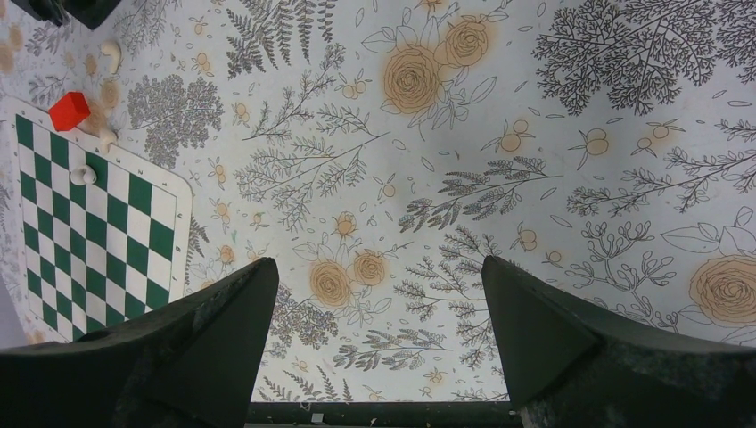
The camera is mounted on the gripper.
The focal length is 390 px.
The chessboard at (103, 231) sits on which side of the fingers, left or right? Left
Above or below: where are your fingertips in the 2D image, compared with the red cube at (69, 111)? Below
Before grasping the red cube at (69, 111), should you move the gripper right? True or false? False
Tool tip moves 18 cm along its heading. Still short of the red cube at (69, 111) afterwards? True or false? True
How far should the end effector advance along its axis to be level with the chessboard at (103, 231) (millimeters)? 194 mm
